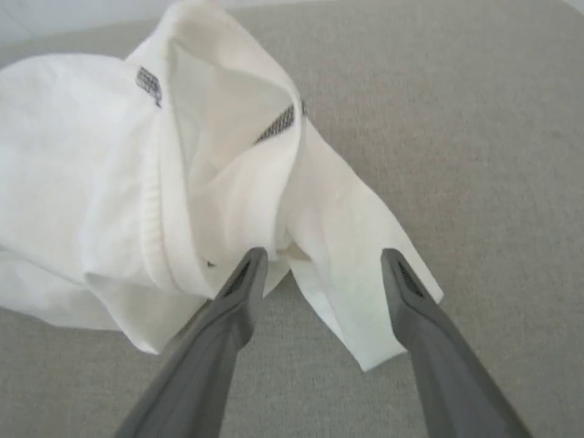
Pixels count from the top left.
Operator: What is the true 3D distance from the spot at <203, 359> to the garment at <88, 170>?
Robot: 15.6 cm.
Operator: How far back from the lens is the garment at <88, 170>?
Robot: 18.0 cm.
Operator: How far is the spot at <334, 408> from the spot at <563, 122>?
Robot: 27.9 cm.
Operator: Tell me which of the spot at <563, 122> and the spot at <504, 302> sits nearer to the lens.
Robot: The spot at <504, 302>.
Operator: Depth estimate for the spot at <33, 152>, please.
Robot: 18.9 cm.
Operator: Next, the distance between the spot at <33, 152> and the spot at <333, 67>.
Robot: 23.8 cm.
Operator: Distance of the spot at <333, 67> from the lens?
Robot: 28.3 cm.
